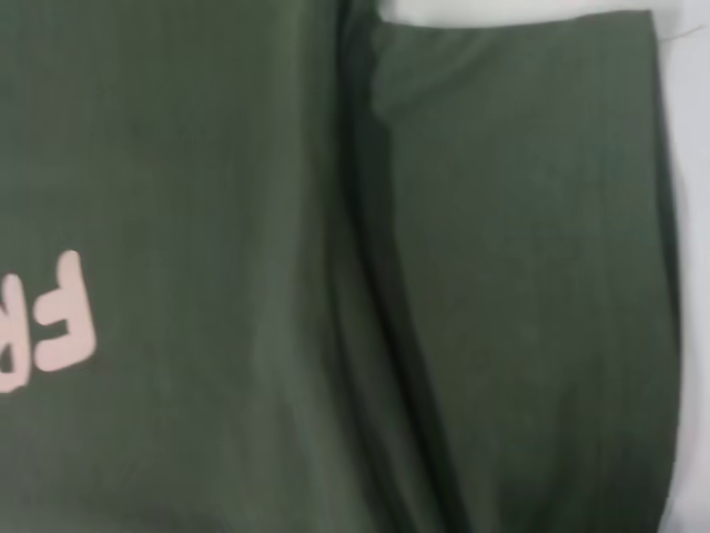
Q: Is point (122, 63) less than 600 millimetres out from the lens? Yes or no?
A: Yes
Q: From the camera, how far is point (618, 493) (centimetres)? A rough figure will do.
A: 18 centimetres
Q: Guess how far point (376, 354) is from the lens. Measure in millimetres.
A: 209 millimetres
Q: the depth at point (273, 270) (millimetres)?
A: 228 millimetres
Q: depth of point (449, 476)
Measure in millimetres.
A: 205 millimetres
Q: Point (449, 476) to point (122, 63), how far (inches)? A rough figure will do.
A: 8 inches
